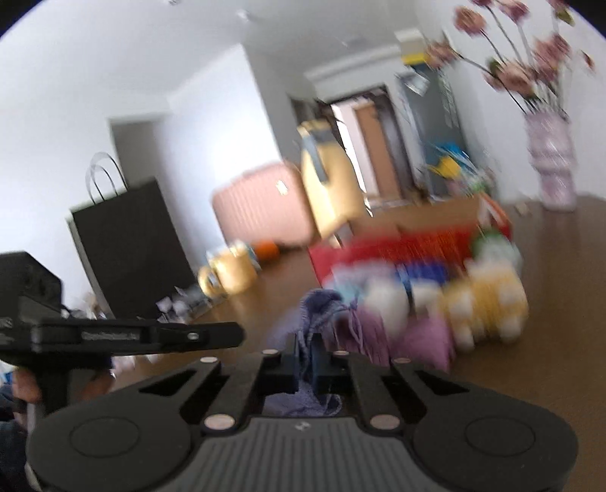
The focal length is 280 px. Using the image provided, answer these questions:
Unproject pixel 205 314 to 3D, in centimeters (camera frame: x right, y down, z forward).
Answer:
(-19.9, 8.3, 53.8)

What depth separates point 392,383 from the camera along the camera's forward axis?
0.261 ft

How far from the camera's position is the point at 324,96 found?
13.858 feet

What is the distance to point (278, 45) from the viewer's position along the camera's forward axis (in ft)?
8.721

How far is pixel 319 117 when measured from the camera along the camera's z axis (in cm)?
400.8

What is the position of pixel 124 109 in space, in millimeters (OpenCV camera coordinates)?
(-2153, -1964, 2426)

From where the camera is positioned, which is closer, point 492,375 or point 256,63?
point 492,375

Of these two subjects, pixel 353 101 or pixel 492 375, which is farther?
pixel 353 101

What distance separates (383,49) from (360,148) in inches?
76.65

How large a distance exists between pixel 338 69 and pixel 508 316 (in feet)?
16.014

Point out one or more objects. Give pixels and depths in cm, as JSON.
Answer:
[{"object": "yellow mug", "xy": [231, 272], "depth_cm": 60.8}, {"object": "black paper bag", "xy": [129, 245], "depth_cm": 57.2}, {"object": "yellow plush toy", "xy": [489, 303], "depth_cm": 21.8}, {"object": "pink ribbed suitcase", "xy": [261, 211], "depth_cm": 78.4}]

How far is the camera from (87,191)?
2138mm

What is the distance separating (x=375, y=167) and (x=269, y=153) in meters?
2.633

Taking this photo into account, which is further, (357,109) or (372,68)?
(357,109)

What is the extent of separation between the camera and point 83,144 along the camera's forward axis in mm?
2020

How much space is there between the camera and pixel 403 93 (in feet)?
8.186

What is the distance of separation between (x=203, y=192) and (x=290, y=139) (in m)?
1.312

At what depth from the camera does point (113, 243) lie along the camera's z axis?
0.540 metres
